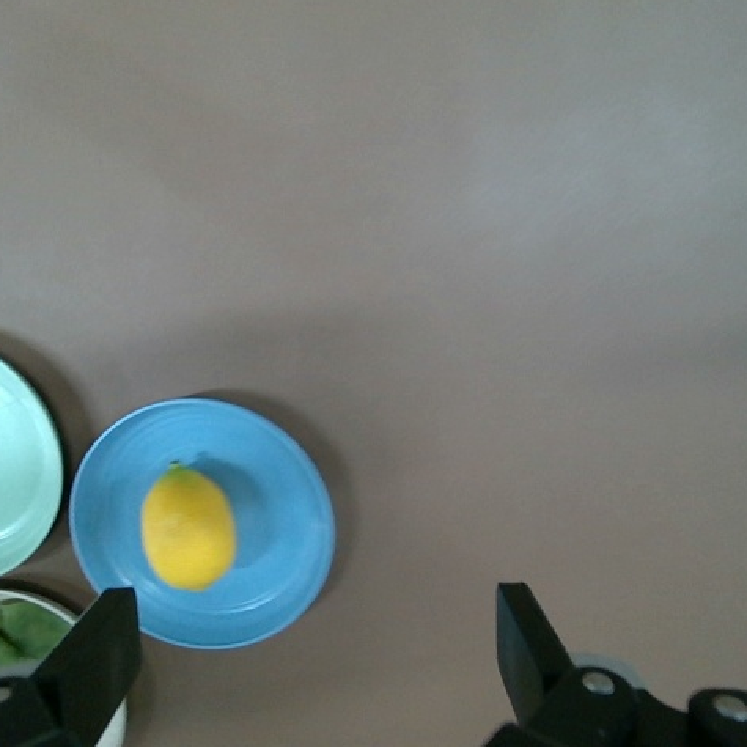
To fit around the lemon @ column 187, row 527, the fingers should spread 6.3 centimeters.
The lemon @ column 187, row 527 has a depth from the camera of 41.2 centimeters.
